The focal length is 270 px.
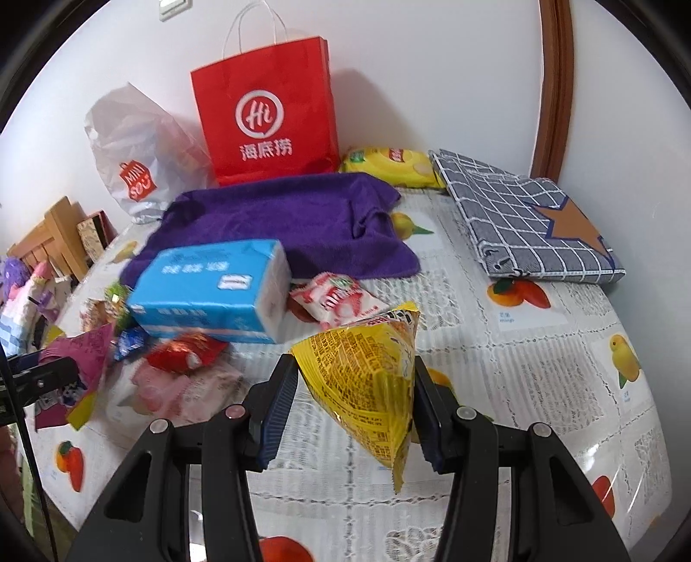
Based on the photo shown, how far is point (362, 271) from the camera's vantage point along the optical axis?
0.887ft

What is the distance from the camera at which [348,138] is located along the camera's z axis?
0.471 metres

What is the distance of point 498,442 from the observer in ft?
0.207

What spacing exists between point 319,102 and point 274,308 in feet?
1.016

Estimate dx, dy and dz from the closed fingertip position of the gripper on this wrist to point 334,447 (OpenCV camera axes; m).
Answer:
(-0.013, 0.066, 0.028)

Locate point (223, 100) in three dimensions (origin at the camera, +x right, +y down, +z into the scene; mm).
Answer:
(-206, -312, 306)

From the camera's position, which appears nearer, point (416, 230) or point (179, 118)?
point (416, 230)

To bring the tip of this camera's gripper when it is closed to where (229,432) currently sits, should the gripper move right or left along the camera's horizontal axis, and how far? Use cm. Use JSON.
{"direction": "left", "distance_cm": 3.7}

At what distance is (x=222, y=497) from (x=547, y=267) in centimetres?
32.9

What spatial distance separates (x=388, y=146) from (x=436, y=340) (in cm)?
42.9

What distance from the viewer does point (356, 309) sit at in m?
0.228

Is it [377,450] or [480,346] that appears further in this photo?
[480,346]

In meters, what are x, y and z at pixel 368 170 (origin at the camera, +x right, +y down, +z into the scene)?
(0.028, -0.207, 0.410)

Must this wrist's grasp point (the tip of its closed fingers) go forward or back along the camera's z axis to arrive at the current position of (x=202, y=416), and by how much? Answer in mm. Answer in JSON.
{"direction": "forward", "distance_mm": 27}

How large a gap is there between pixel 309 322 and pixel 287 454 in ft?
0.392

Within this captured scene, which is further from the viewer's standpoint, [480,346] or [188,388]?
[480,346]

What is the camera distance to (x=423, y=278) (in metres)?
0.269

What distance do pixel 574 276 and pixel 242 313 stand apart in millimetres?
360

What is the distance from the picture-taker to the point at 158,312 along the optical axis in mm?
192

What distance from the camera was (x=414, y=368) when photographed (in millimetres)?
93

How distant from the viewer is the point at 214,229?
0.363 metres

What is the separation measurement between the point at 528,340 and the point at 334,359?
209 mm

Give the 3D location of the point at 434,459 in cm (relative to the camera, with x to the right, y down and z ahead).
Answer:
(2.5, 4.9, 6.6)

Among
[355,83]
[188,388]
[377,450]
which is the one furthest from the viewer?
[355,83]

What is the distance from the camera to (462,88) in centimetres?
37.5

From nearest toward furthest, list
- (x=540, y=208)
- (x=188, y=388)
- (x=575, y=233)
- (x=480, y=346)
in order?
(x=188, y=388), (x=480, y=346), (x=575, y=233), (x=540, y=208)

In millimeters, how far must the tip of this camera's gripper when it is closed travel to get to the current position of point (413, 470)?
87
